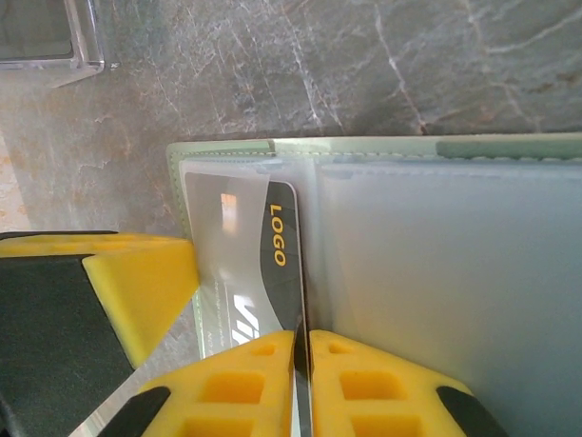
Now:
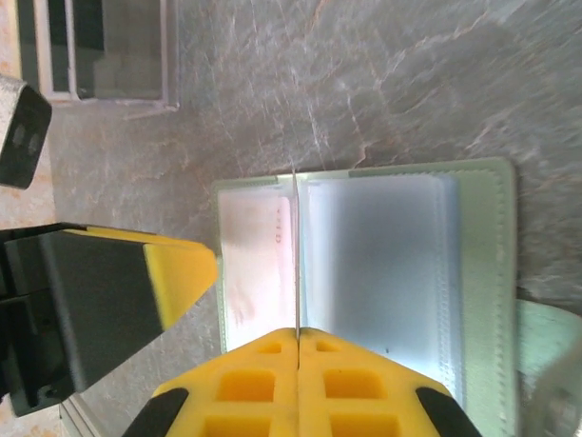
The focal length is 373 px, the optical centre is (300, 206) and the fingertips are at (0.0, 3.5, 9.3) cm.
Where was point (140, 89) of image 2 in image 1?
[41, 44]
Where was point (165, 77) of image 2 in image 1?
[76, 19]
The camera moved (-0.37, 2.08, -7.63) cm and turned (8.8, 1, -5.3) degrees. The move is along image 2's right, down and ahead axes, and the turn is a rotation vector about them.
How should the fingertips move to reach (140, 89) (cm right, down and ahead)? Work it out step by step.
In image 1: (41, 44)
Lens distortion: small
With the camera's turn undone = (41, 44) rotated by (-8.8, -1, 5.3) degrees = (59, 85)
Shift in x = 59 − 140 = -81 px
Pixels from centre = 59 − 300 = -241 px
Depth = (focal length × move right − pixels from centre × move ahead) / shift = (373 × (-0.37) − (-241) × (-7.63)) / (-81) = (-138.01 − 1838.83) / (-81) = -1976.84 / (-81) = 24.4 cm
Right of the camera = (x − centre x) × depth / focal length = (140 − 300) × 24.4 / 373 = -10.5 cm
Down from the camera = (y − centre y) × depth / focal length = (89 − 206) × 24.4 / 373 = -7.7 cm
From the fingertips = (right, down, depth) − fingertips = (-10.5, -7.7, 24.4) − (0.0, 3.5, 9.3) = (-10.5, -11.2, 15.1) cm
Between the fingers? no
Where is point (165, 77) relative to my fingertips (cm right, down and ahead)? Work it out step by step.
In image 1: (76, 19)
Lens distortion: small
With the camera's turn undone = (76, 19) rotated by (-8.8, -1, 5.3) degrees = (97, 66)
Shift in x = 97 − 165 = -68 px
Pixels from centre = 97 − 300 = -203 px
Depth = (focal length × move right − pixels from centre × move ahead) / shift = (373 × (-0.37) − (-203) × (-7.63)) / (-68) = (-138.01 − 1548.89) / (-68) = -1686.9 / (-68) = 24.8 cm
Right of the camera = (x − centre x) × depth / focal length = (165 − 300) × 24.8 / 373 = -9.0 cm
Down from the camera = (y − centre y) × depth / focal length = (77 − 206) × 24.8 / 373 = -8.6 cm
From the fingertips = (right, down, depth) − fingertips = (-9.0, -8.6, 24.8) − (0.0, 3.5, 9.3) = (-9.0, -12.1, 15.5) cm
Between the fingers? no
